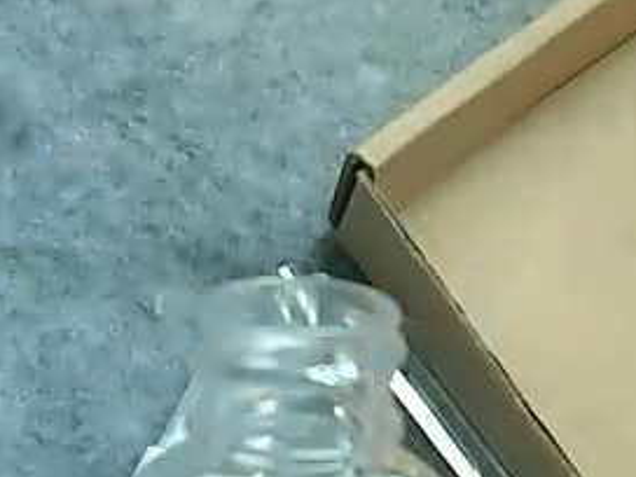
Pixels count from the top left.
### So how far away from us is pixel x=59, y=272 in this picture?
0.231 metres

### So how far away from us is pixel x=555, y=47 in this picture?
0.219 metres

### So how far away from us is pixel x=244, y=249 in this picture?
0.236 metres

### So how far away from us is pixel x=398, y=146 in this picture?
0.200 metres

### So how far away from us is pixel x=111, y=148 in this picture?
0.241 metres

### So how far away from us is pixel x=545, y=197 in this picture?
0.245 metres

